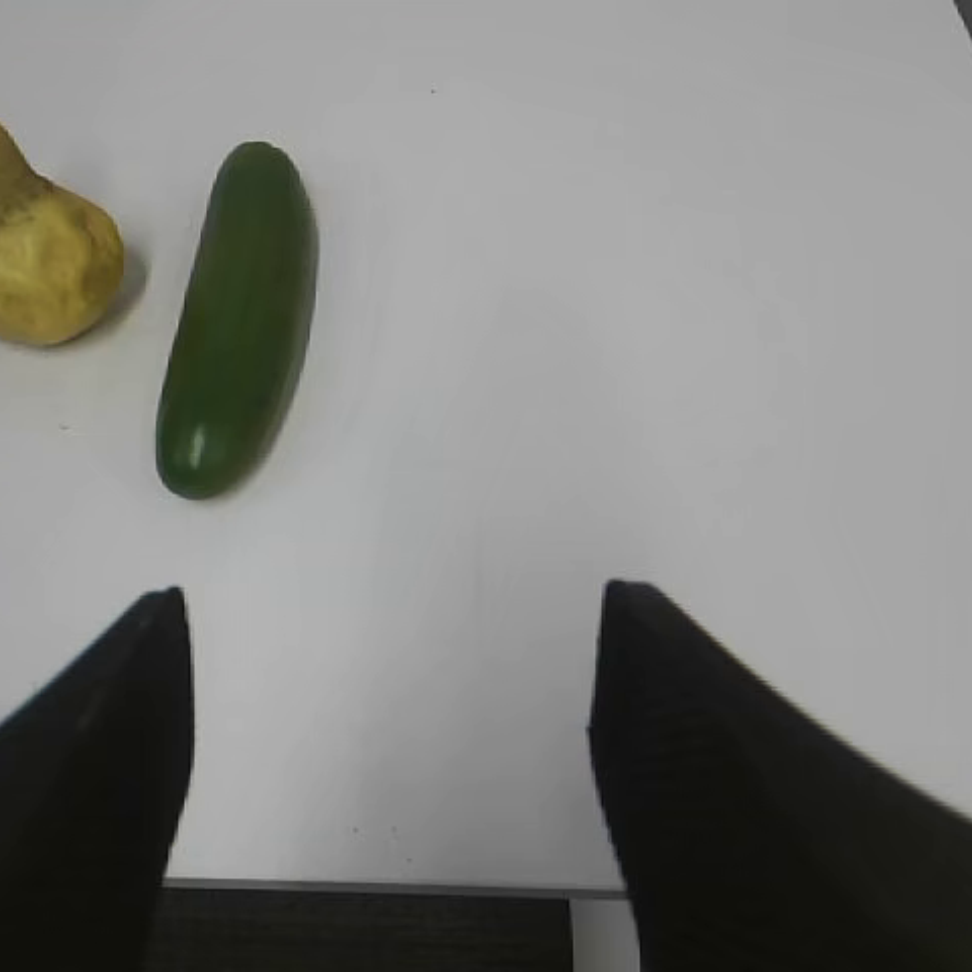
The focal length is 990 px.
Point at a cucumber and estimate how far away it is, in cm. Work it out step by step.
Position in the image: (248, 304)
Opposite edges: (183, 310), (307, 341)
Size in the image = √((307 − 183)² + (341 − 310)²) = 128 px
True size ≈ 5.2 cm
Depth = focal length × true size / size in the image = 990 × 5.2 / 128 = 40.2 cm
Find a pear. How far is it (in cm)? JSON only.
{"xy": [27, 252], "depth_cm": 38.2}
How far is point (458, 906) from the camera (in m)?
0.32
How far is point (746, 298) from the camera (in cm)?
44.0
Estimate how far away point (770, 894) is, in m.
0.07
